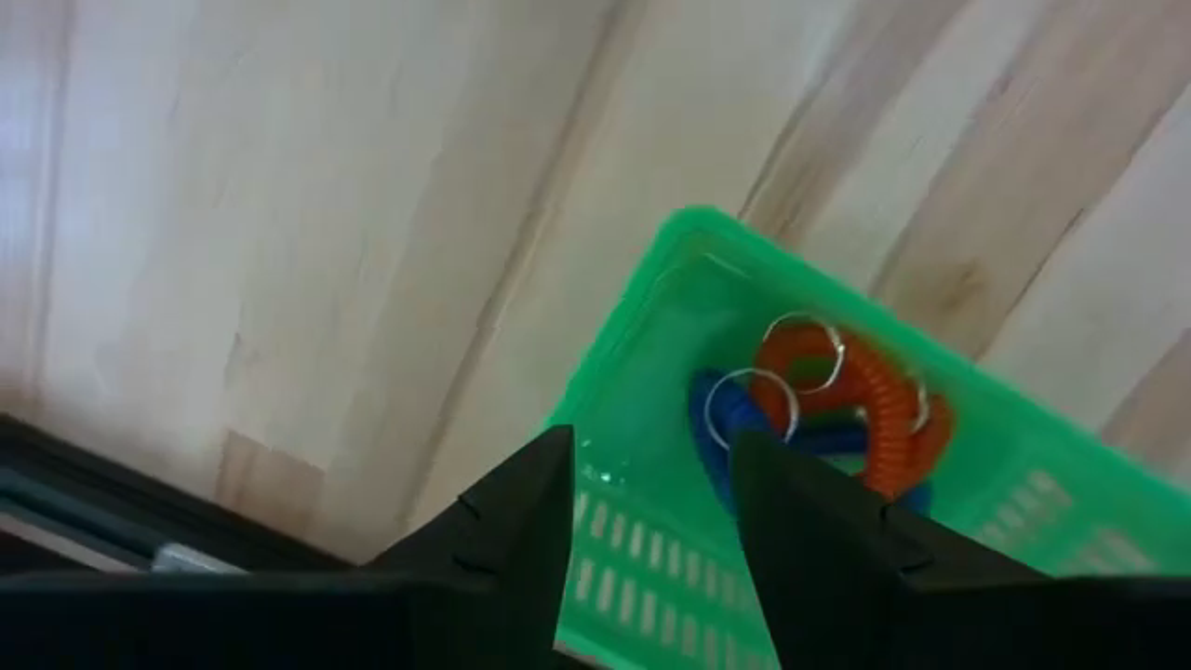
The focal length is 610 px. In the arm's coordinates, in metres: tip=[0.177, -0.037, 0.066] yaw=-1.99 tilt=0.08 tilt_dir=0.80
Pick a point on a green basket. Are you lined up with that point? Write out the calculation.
Green basket: at (641, 373)
Spot straight below the gripper: (655, 328)
Offset right in the picture ≈ -0.005 m
Offset up in the picture ≈ -0.014 m
Picture right, in the arm's axes = (cos(yaw), sin(yaw)) = (cos(-1.99), sin(-1.99)) = (-0.407, -0.913)
Picture up, in the arm's axes = (-sin(yaw), cos(yaw)) = (0.913, -0.407)
Move = offset right × picture right + offset up × picture up = -0.005 × (-0.407, -0.913) + (-0.014) × (0.913, -0.407) = (-0.011, 0.010) m
New position = tip + move = (0.177, -0.037) + (-0.011, 0.010) = (0.166, -0.027) m
Length of the move = √((-0.011)² + 0.010²) = 0.015 m
Lined up (within 0.02 m)? 0.015 < 0.02, so yes
